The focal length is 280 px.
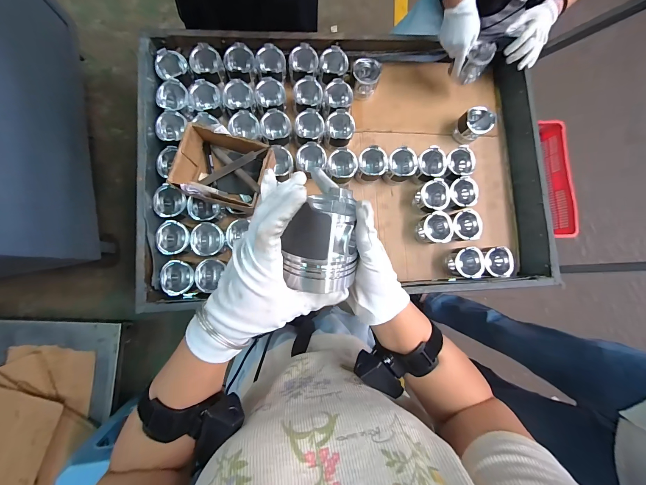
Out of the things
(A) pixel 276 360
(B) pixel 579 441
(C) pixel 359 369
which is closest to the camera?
(C) pixel 359 369

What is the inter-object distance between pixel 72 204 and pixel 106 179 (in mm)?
395

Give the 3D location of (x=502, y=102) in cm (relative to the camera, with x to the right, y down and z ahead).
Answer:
(58.9, -45.9, 90.1)

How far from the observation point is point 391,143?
859 millimetres

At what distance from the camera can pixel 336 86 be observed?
78.3cm

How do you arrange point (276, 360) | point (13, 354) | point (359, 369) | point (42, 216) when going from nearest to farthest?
point (359, 369), point (276, 360), point (42, 216), point (13, 354)

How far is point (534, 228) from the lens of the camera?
816 mm

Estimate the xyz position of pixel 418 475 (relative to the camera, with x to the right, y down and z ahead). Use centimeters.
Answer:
(7.2, 17.5, 20.6)

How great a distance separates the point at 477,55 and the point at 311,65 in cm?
46.4

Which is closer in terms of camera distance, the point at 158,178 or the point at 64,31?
the point at 158,178

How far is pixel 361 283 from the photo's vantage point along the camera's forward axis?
28.6 centimetres

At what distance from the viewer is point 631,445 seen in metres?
0.466

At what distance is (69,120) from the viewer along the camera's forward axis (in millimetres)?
1057

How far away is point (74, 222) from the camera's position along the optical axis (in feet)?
3.304

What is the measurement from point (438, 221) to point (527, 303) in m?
1.564

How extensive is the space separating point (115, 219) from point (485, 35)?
1775 millimetres

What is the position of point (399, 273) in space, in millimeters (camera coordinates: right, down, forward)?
(235, 96, 851)

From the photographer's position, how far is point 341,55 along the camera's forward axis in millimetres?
779

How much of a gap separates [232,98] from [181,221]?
1.186ft

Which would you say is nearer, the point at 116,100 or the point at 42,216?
the point at 42,216

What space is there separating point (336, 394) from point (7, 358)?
4.710 feet

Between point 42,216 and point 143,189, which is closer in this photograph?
point 143,189

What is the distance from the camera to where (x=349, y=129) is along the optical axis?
776 millimetres
